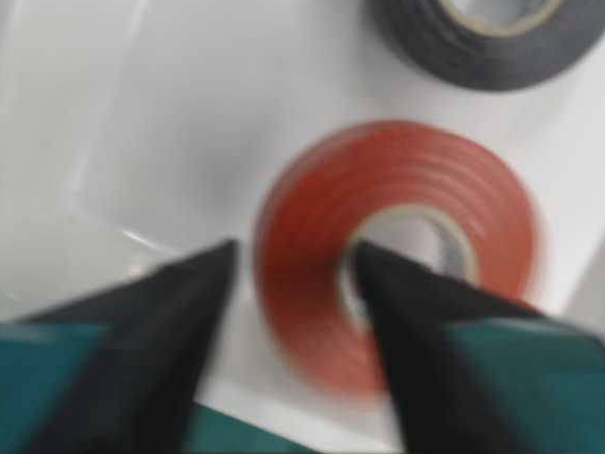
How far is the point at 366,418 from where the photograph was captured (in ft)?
0.611

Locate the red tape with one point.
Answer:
[395,243]

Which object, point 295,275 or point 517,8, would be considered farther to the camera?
point 517,8

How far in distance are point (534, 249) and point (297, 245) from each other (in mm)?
53

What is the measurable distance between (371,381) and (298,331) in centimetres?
2.1

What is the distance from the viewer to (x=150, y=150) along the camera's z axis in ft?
0.676

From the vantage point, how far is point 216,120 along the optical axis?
20.5cm

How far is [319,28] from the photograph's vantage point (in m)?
0.199

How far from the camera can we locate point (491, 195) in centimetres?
14.7

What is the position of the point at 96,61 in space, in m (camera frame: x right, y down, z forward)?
(-0.060, -0.049, 0.194)

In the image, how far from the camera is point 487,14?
0.648 feet

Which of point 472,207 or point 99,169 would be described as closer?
point 472,207

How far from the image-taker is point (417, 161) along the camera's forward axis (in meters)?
0.144

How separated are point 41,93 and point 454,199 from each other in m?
0.114

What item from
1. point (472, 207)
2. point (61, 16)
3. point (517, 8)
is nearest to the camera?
point (472, 207)

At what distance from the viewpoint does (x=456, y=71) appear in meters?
0.186

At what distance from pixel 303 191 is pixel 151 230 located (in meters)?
0.083

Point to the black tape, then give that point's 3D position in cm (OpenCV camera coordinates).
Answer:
[469, 34], at (4.5, -5.2, 18.2)

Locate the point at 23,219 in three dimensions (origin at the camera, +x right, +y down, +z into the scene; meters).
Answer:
(-0.080, -0.002, 0.189)
